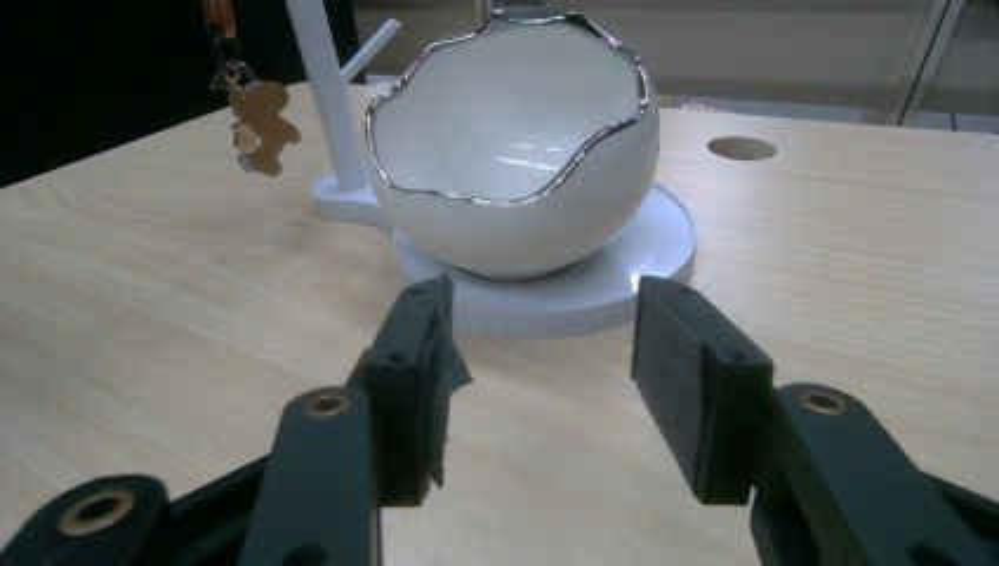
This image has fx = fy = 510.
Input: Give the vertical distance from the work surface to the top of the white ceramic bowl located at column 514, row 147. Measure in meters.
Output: Its top is 0.113 m up.
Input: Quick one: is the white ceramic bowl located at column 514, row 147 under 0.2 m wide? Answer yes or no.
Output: yes
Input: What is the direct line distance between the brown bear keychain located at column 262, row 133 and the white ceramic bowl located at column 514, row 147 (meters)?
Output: About 0.152 m, straight-line.
